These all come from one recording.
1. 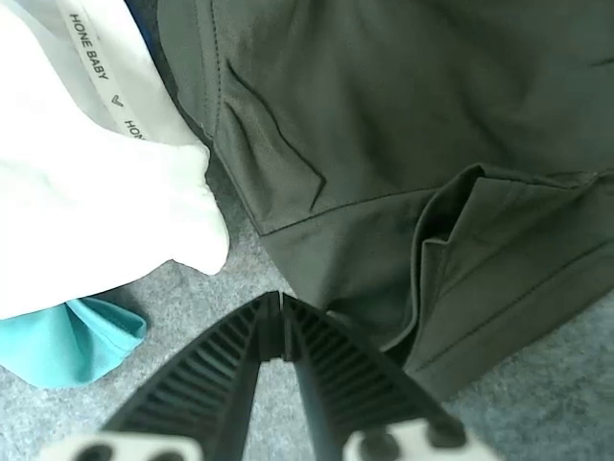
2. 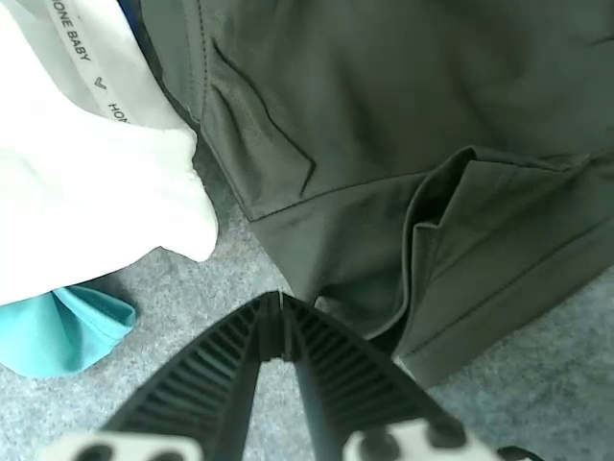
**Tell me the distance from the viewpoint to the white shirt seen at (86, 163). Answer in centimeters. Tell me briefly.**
Somewhere near 16.9 centimeters.

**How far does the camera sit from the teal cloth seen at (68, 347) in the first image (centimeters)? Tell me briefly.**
22.1 centimeters or so.

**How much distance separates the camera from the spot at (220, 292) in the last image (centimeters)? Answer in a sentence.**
It's about 21.8 centimeters away.

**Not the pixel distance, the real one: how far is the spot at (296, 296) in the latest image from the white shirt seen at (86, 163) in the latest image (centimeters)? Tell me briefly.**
roughly 10.7 centimeters

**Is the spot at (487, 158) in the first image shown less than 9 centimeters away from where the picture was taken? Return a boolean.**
False

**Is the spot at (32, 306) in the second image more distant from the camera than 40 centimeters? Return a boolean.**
False

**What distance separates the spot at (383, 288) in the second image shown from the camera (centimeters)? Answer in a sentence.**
It's 20.1 centimeters away.

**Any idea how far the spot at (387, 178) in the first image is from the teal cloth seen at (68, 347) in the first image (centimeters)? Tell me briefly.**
Best guess: 18.0 centimeters.

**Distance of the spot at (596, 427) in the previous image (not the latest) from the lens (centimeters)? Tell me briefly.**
Somewhere near 19.8 centimeters.

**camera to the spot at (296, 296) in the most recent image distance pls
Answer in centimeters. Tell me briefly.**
Estimated at 21.0 centimeters.

